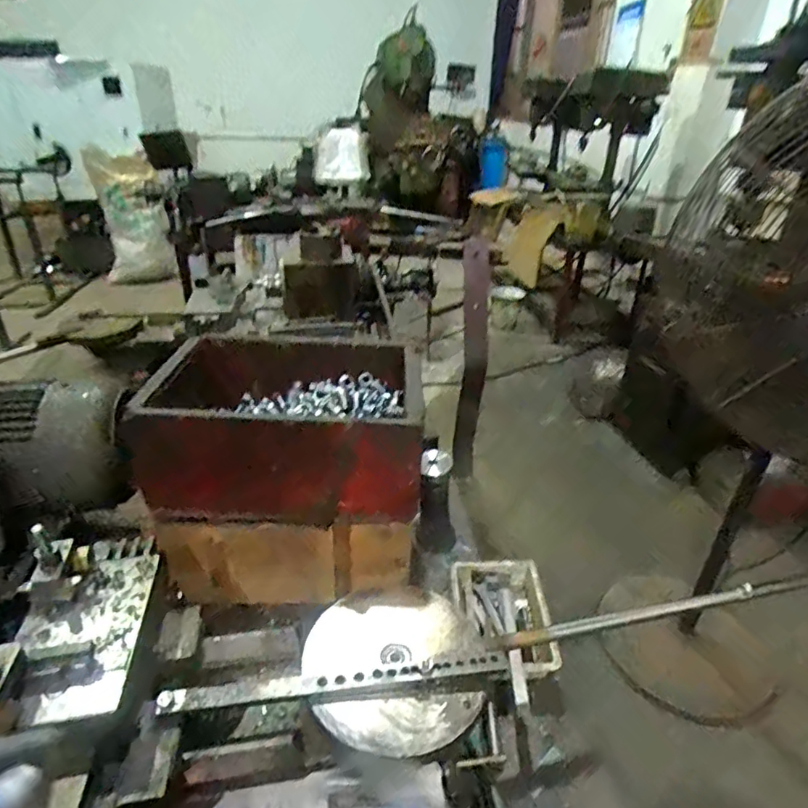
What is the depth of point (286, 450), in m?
0.724
